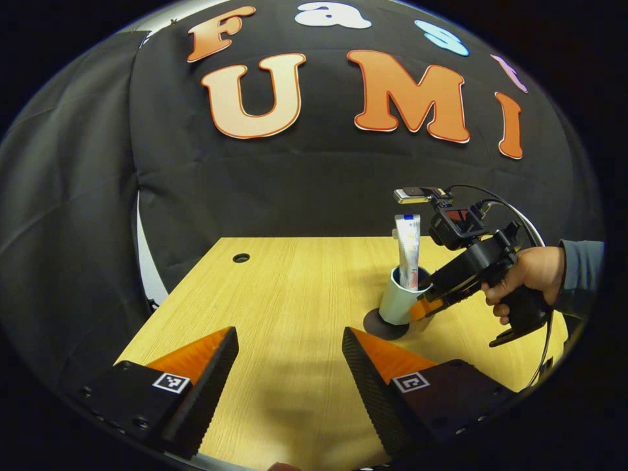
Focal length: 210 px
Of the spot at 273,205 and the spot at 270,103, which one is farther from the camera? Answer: spot at 273,205
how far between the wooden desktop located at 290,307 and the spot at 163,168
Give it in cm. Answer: 68.1
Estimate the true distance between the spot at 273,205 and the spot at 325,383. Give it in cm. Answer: 59.2
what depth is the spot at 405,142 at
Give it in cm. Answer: 53.3
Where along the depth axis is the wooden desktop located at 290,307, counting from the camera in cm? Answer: 46.3
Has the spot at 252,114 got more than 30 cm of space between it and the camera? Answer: yes
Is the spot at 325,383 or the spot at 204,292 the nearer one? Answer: spot at 325,383
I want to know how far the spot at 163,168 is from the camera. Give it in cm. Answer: 57.0
